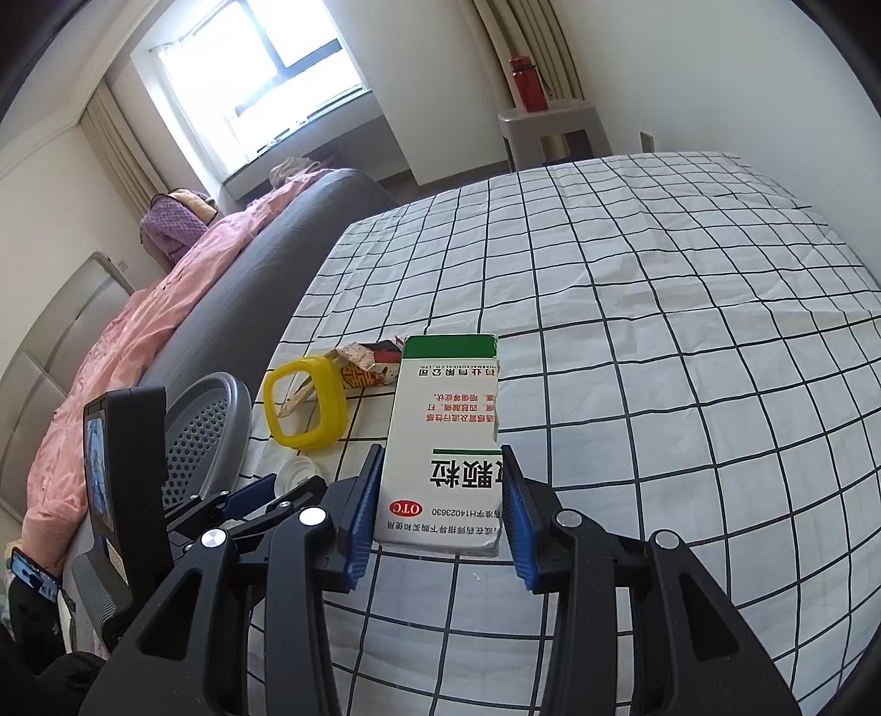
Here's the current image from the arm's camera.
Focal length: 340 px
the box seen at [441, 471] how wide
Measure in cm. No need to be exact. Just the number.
4
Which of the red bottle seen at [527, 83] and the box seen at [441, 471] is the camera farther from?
red bottle
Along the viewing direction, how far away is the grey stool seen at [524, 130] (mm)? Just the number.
740
